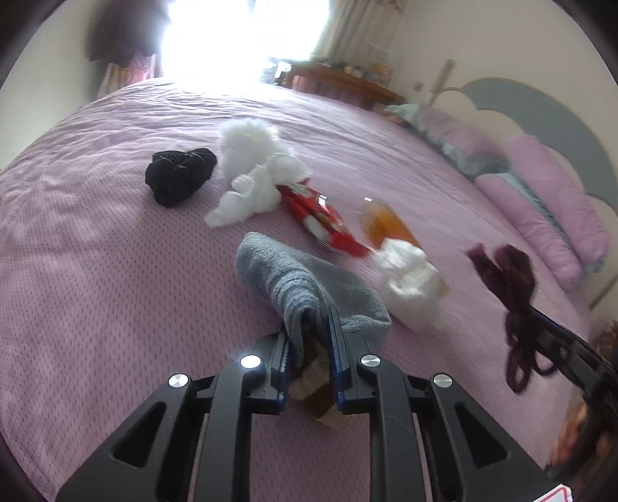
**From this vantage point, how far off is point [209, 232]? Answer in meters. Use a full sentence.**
Measured from the camera, point [209, 232] is 0.164 meters away.

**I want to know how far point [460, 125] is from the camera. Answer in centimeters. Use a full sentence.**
From where the picture was taken, point [460, 125] is about 91.7 centimeters away.

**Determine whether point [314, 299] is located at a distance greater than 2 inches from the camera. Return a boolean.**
True

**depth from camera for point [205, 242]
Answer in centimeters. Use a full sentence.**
The distance from the camera to point [205, 242] is 15.7 centimeters.

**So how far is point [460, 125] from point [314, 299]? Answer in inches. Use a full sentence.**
The distance separating point [460, 125] and point [314, 299] is roughly 52.7 inches.

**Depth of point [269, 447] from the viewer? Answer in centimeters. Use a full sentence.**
Point [269, 447] lies at roughly 8.5 centimeters from the camera.

